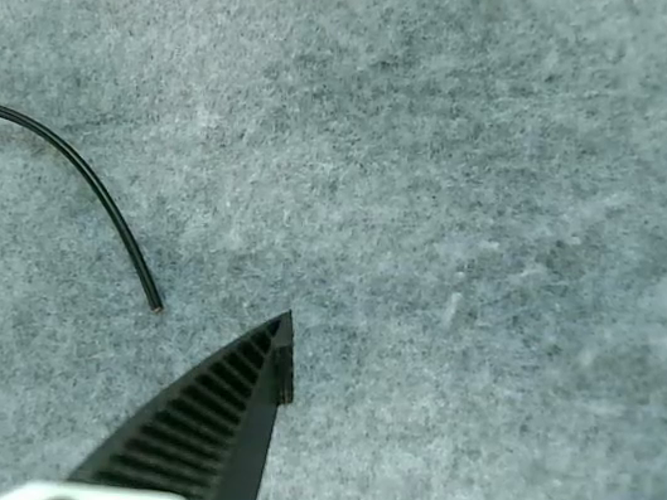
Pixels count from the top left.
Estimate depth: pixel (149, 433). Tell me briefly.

The range from the camera to pixel (149, 433) is 8.9 centimetres.

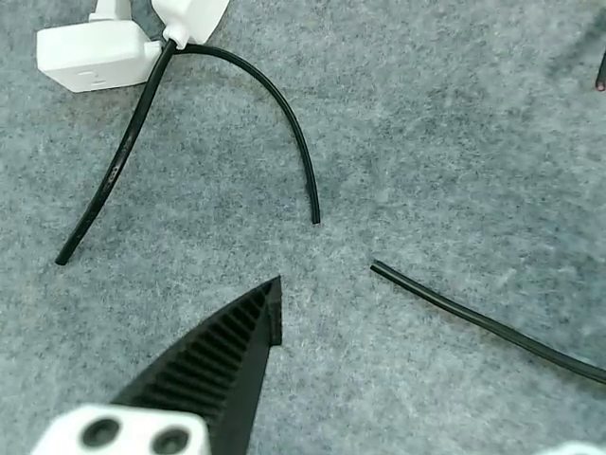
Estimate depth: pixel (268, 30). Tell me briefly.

The range from the camera to pixel (268, 30) is 20.9 centimetres.

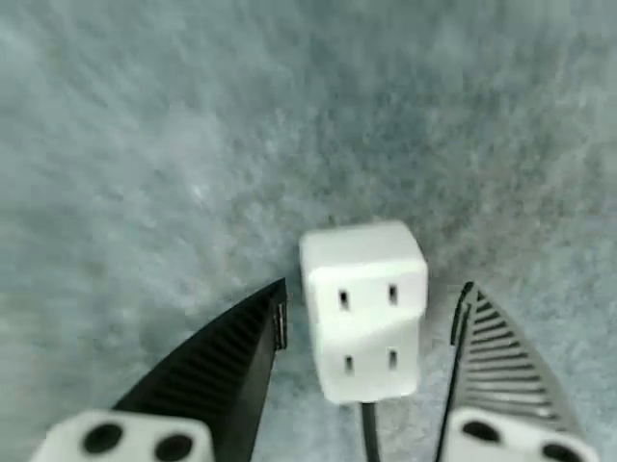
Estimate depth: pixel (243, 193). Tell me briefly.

The range from the camera to pixel (243, 193) is 10.7 centimetres.

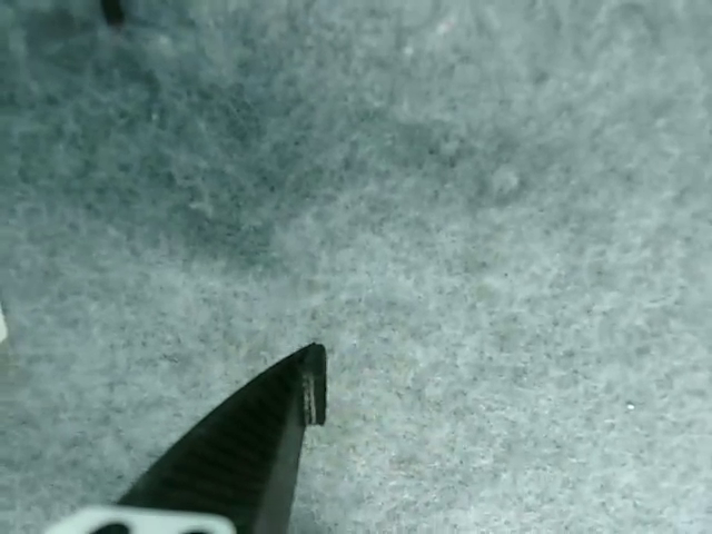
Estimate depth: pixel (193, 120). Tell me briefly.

The range from the camera to pixel (193, 120) is 12.7 centimetres.

